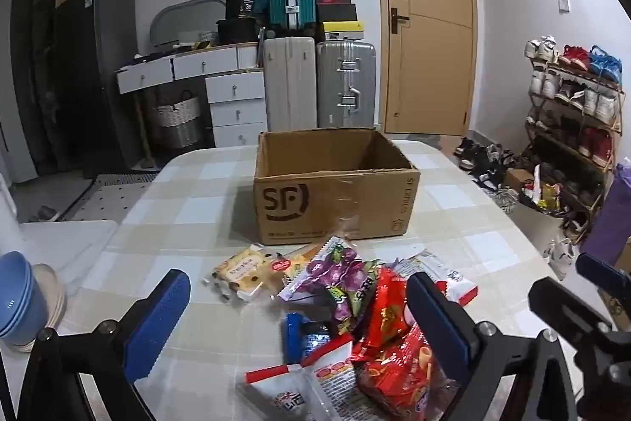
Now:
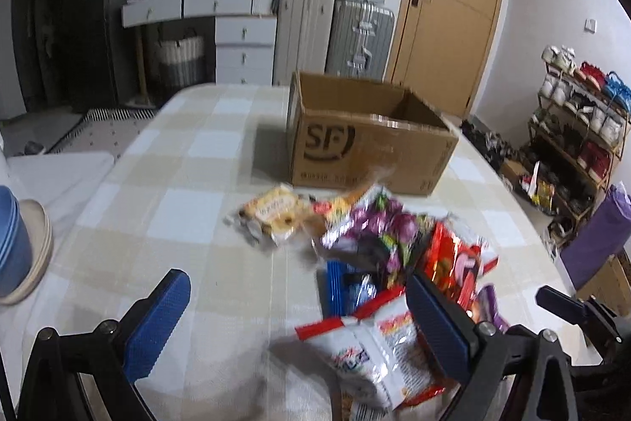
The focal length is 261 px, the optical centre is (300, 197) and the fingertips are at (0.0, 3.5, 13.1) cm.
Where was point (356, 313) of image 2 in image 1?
[304, 360]
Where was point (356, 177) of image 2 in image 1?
[322, 230]
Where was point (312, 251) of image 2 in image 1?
[277, 304]
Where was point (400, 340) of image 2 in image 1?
[336, 386]
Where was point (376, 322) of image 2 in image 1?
[314, 369]
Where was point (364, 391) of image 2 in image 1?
out of view
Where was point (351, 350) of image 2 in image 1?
[288, 393]
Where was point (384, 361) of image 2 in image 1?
[320, 404]
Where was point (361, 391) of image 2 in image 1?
out of view
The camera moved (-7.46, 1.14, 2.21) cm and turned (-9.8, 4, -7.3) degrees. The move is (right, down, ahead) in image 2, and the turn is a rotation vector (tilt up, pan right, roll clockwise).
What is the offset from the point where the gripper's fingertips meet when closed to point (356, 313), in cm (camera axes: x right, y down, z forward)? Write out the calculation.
Same point in image 1: (304, 360)
Lens distortion: too large to triangulate
Estimated depth: about 20.1 cm
Right of the camera: about 4.7 cm
Down from the camera: about 9.8 cm
Offset = (right, down, depth) - fingertips = (4.7, 9.8, 20.1) - (0.0, 3.5, 13.1) = (4.7, 6.3, 7.0) cm
Between the fingers? no
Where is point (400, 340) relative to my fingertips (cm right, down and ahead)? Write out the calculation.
Same point in image 1: (336, 386)
Lens distortion: too large to triangulate
Estimated depth: about 17.3 cm
Right of the camera: about 7.9 cm
Down from the camera: about 11.3 cm
Offset = (right, down, depth) - fingertips = (7.9, 11.3, 17.3) - (0.0, 3.5, 13.1) = (7.9, 7.8, 4.2) cm
Between the fingers? no
